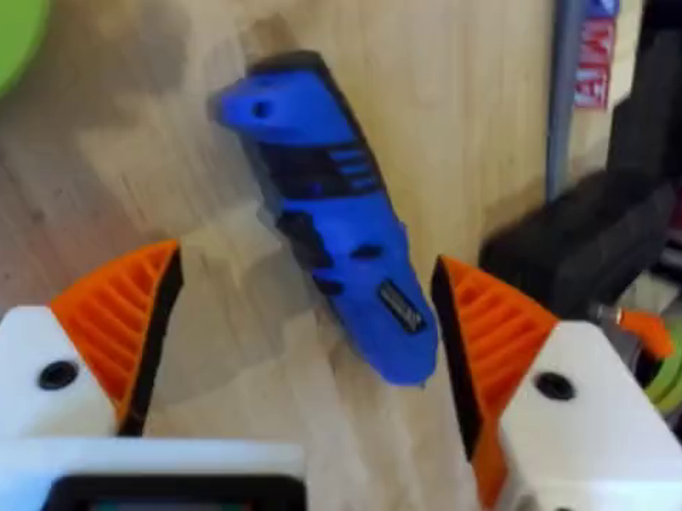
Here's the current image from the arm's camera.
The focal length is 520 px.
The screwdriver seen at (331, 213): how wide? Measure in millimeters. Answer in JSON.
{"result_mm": 47}
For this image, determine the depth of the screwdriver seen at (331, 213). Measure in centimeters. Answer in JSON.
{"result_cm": 21.4}
